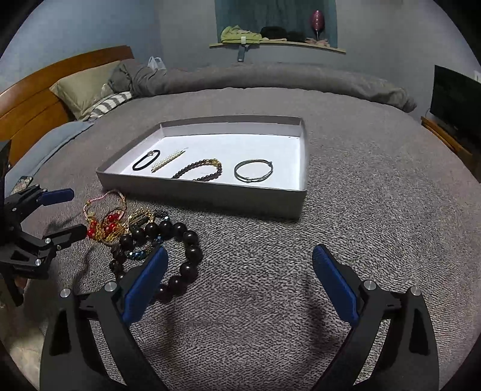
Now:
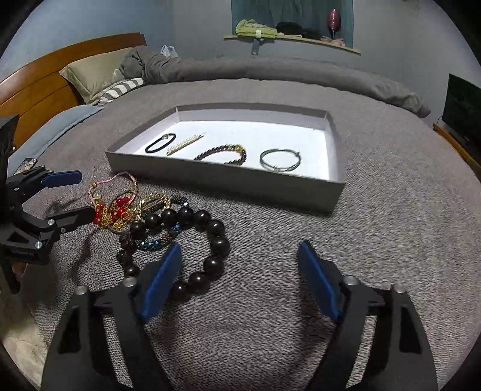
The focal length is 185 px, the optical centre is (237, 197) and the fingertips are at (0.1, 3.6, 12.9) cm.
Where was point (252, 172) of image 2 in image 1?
[222, 187]
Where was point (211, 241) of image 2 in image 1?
[186, 249]
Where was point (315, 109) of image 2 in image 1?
[291, 117]
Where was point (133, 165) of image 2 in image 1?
[121, 184]
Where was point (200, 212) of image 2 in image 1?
[177, 224]
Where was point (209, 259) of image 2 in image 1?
[184, 265]
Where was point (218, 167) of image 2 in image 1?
[194, 183]
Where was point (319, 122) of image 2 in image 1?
[294, 129]
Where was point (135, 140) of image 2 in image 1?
[123, 158]
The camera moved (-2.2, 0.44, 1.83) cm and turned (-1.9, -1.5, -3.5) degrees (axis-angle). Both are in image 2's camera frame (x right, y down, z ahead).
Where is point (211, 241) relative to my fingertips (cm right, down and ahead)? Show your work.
Match in image 1: (186, 249)
Lens distortion: too large to triangulate
Estimated depth ≈ 12.7 cm
Right of the camera = (x - centre x) · depth / focal length = (211 - 237) · 12.7 / 185 = -1.8 cm
Down from the camera = (y - centre y) · depth / focal length = (241 - 197) · 12.7 / 185 = 3.0 cm
Offset = (right, down, depth) - fingertips = (-1.8, 3.0, 12.7) - (0.1, 3.6, 12.9) = (-1.9, -0.6, -0.2) cm
Between the fingers? yes
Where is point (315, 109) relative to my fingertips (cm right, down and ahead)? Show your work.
Match in image 1: (291, 117)
Lens distortion: too large to triangulate
Estimated depth ≈ 25.2 cm
Right of the camera ≈ 12.4 cm
Down from the camera ≈ -13.9 cm
Offset = (right, down, depth) - fingertips = (12.4, -13.9, 25.2) - (0.1, 3.6, 12.9) = (12.3, -17.5, 12.3) cm
Between the fingers? no
